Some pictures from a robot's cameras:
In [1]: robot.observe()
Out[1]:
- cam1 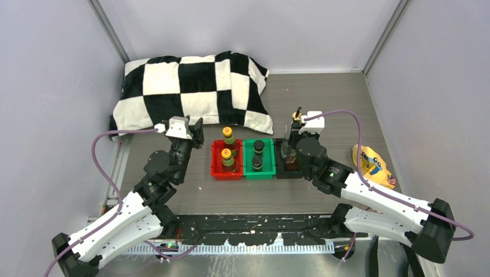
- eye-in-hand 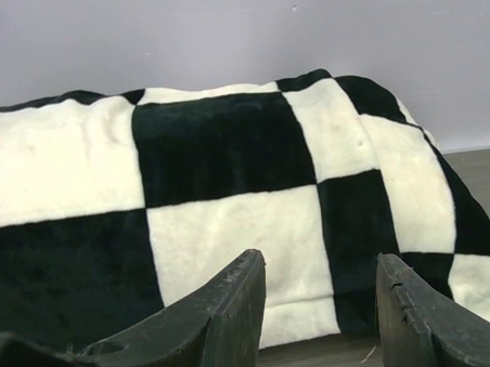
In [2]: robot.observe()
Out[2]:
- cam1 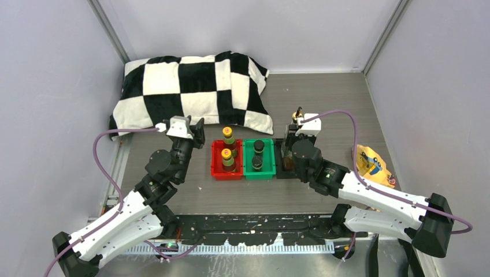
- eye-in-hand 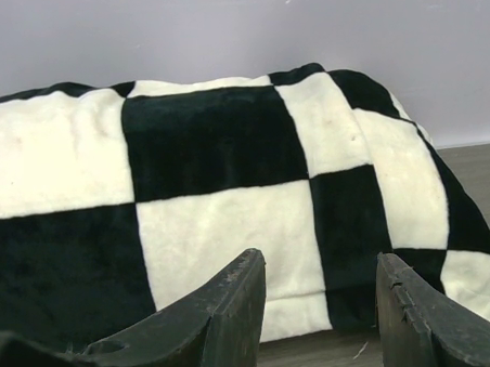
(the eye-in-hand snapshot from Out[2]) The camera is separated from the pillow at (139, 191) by 0.40 m.
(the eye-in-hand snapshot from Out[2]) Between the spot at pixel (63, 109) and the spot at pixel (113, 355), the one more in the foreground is the spot at pixel (113, 355).
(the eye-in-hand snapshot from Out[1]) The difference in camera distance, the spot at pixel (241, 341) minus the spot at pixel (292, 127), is -0.34 m.
